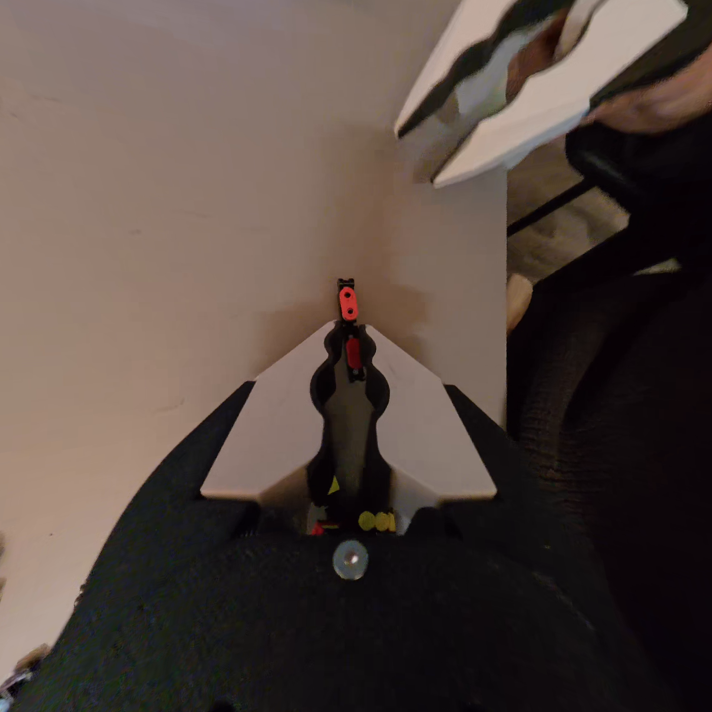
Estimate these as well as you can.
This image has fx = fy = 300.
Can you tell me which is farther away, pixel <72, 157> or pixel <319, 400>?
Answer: Looking at pixel <72, 157> and pixel <319, 400>, the one further back is pixel <72, 157>.
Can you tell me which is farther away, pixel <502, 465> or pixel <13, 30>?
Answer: Looking at pixel <502, 465> and pixel <13, 30>, the one further back is pixel <13, 30>.
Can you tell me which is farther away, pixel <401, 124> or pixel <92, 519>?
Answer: Looking at pixel <401, 124> and pixel <92, 519>, the one further back is pixel <401, 124>.
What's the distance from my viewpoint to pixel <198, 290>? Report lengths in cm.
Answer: The depth of pixel <198, 290> is 14.1cm.
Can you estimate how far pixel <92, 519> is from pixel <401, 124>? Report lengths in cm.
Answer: A string stretched from pixel <401, 124> to pixel <92, 519> would measure 21.6cm.
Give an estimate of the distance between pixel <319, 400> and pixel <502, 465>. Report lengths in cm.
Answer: The segment joining pixel <319, 400> and pixel <502, 465> has a length of 5.3cm.
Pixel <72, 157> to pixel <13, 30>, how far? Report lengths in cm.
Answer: A string stretched from pixel <72, 157> to pixel <13, 30> would measure 5.5cm.
